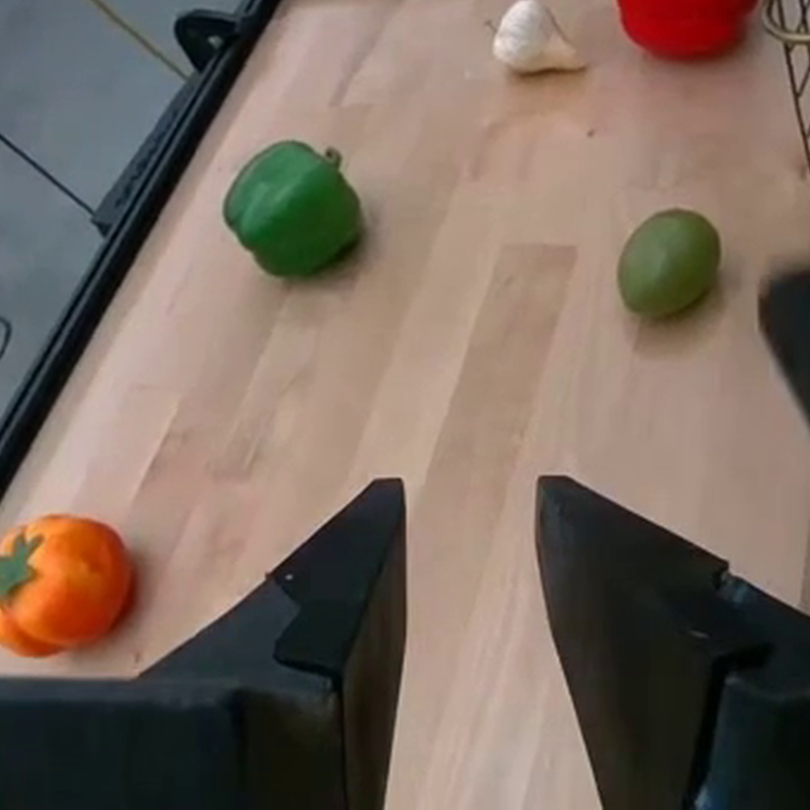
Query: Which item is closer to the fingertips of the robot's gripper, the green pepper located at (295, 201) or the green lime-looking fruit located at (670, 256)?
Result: green lime-looking fruit
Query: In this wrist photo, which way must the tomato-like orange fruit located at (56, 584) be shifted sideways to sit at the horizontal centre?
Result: right
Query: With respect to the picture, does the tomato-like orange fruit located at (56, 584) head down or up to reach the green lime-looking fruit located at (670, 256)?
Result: up
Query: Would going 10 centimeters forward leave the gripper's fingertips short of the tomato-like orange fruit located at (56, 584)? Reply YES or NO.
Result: YES.
